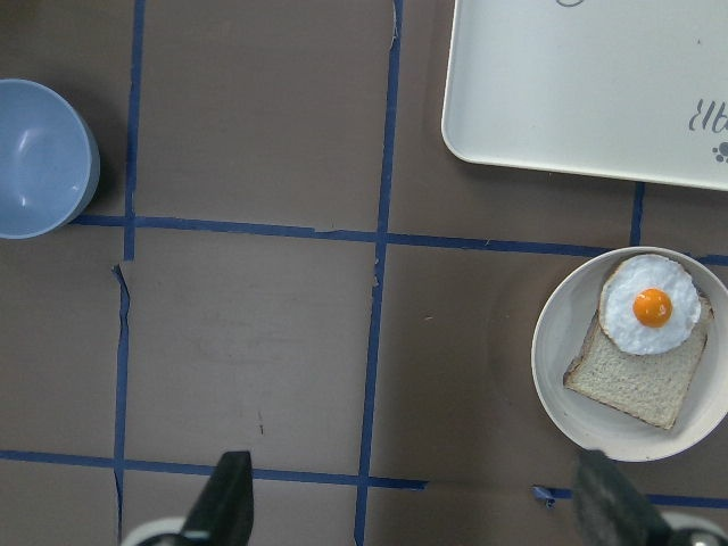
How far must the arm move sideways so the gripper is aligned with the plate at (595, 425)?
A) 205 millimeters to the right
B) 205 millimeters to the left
A) 205 millimeters to the right
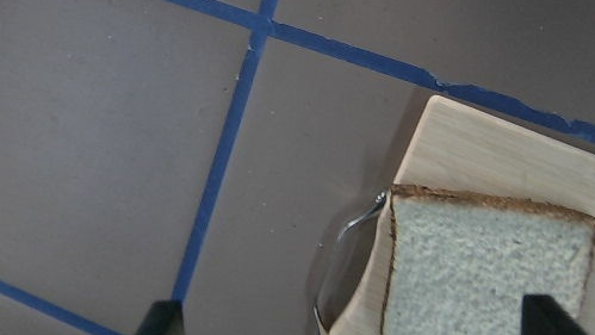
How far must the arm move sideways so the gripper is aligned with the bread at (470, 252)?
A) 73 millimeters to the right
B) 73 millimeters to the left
A) 73 millimeters to the right
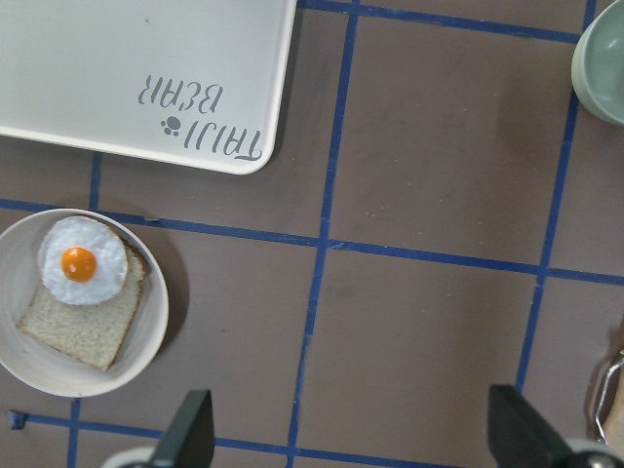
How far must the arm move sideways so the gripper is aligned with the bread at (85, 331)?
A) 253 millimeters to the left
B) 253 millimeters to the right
A) 253 millimeters to the left
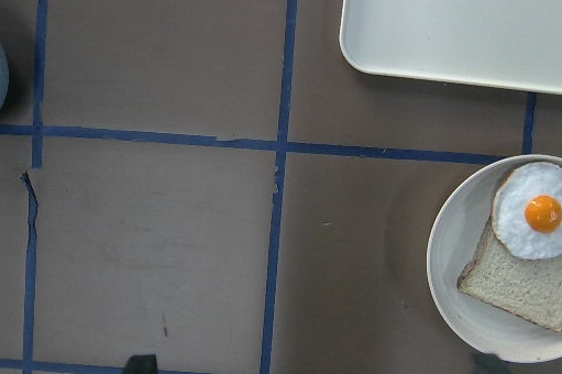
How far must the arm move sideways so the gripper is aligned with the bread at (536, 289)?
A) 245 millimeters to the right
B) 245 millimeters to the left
A) 245 millimeters to the right
